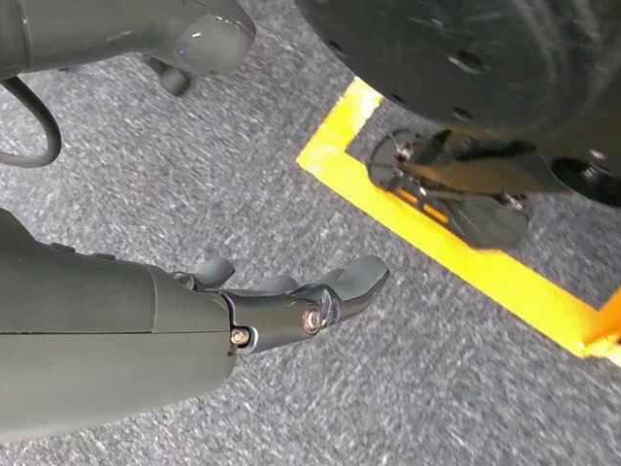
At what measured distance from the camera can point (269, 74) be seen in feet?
2.589

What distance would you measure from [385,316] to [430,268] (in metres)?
0.103

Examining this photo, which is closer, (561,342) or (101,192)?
(561,342)

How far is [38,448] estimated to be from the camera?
819 millimetres

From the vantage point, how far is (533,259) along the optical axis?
637 mm

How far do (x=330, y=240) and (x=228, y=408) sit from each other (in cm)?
34.7

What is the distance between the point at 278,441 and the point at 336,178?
455mm

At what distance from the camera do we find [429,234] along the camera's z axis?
26.66 inches

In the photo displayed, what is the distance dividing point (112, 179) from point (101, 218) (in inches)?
3.47

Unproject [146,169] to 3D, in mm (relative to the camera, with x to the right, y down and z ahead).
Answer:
(-340, -132, 839)

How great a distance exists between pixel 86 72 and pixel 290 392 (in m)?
0.825

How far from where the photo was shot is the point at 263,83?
79.0cm

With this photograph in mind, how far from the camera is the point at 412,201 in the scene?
678 millimetres

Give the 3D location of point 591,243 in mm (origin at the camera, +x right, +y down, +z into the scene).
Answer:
(395, 15, 622)

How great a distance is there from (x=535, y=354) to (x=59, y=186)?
96.6cm

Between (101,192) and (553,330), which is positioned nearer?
(553,330)

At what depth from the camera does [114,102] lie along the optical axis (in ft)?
2.887

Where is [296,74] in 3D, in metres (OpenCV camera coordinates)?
(-0.027, -0.293, 0.775)

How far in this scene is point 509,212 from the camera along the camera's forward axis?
634 mm

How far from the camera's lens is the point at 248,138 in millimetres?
785

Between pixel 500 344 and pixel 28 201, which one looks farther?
pixel 28 201
